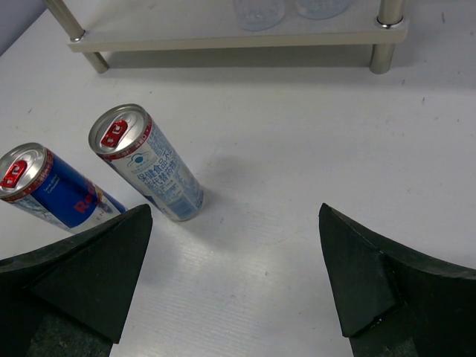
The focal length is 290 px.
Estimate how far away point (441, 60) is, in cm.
36.3
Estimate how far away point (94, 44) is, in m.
0.453
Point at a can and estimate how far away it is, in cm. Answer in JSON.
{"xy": [40, 184], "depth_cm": 22.8}
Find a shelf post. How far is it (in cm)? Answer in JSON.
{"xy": [71, 27], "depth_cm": 45.5}
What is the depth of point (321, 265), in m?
0.272
